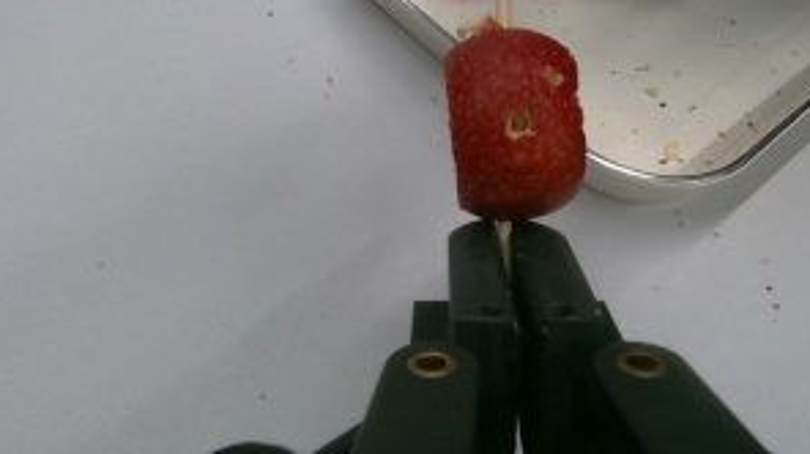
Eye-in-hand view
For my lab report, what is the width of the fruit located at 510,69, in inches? 0.8
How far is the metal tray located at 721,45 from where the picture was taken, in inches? 7.3
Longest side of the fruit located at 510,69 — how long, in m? 0.029
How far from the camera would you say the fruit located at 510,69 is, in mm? 87
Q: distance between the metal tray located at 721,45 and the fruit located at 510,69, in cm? 13.1
